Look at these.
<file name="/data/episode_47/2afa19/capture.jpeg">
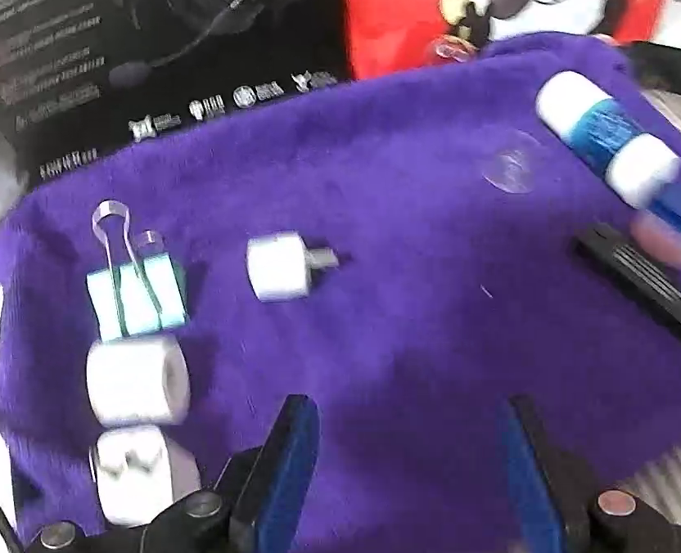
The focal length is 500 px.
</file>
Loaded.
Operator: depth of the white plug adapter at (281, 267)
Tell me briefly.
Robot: I'd estimate 19.6 cm.
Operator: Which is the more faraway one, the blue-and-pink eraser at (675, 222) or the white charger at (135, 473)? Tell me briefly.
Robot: The blue-and-pink eraser sits farther back.
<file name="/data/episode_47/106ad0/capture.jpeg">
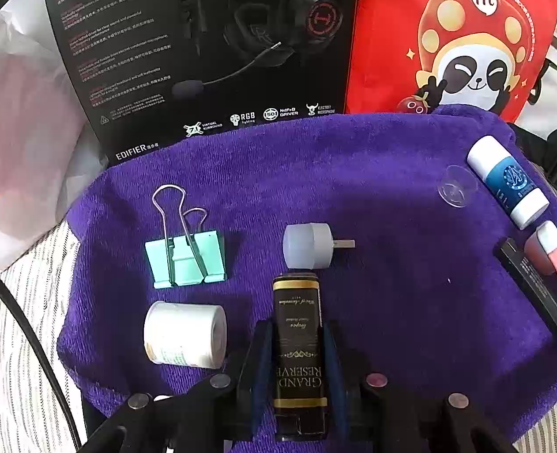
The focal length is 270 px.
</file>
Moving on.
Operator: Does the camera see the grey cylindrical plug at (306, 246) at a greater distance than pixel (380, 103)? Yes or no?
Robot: no
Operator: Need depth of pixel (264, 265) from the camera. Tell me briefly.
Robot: 14.5 cm or so.
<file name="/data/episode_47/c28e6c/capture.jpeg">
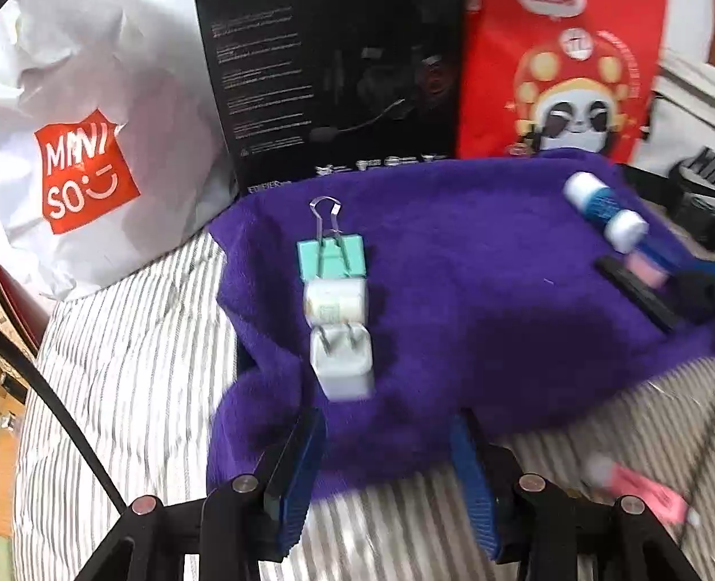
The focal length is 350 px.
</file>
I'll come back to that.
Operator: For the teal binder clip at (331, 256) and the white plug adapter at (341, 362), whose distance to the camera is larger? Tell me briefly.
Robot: The teal binder clip lies farther out.
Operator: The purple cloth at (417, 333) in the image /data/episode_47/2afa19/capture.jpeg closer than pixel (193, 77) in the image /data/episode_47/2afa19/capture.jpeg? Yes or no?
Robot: yes
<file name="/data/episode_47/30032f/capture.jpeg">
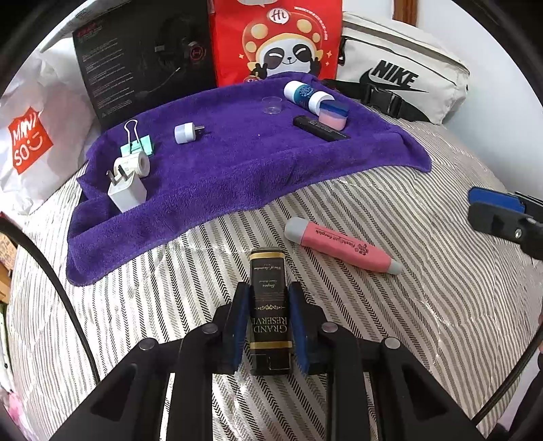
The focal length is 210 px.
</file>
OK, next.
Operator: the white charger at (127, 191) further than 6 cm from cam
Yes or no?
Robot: yes
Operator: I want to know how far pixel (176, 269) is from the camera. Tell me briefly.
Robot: 13.7 cm or so.
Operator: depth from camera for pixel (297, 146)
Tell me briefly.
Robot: That's 20.3 cm.
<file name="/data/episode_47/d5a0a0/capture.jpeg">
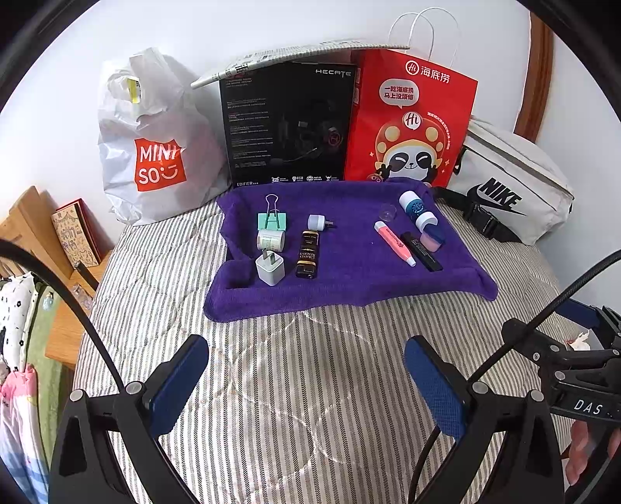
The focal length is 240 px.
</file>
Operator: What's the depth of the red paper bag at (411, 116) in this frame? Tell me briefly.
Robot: The red paper bag at (411, 116) sits about 31.6 cm away.
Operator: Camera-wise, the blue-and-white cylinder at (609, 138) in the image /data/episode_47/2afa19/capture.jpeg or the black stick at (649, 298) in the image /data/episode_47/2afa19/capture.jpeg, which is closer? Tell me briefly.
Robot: Pretty sure it's the black stick.
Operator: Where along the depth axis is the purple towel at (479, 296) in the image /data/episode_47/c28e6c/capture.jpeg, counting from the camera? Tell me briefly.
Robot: 21.2 cm or so.
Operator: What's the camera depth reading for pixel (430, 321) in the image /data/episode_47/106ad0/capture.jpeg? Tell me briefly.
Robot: 12.0 cm or so.
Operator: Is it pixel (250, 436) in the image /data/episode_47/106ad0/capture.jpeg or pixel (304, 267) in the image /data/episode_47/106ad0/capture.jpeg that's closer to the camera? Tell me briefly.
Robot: Closer: pixel (250, 436) in the image /data/episode_47/106ad0/capture.jpeg
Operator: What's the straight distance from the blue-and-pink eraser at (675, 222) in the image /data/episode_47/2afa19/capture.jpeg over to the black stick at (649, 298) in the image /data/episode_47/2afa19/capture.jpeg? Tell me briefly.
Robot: Straight line: 3.5 cm.
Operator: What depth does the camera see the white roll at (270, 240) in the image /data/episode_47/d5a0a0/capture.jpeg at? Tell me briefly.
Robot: The white roll at (270, 240) in the image /data/episode_47/d5a0a0/capture.jpeg sits about 30.1 cm away.
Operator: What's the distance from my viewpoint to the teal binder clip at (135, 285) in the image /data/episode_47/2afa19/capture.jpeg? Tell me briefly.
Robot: Approximately 20.2 cm.
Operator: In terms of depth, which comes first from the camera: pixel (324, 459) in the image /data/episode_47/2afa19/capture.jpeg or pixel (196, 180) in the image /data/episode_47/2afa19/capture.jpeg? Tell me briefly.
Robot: Pixel (324, 459) in the image /data/episode_47/2afa19/capture.jpeg is in front.
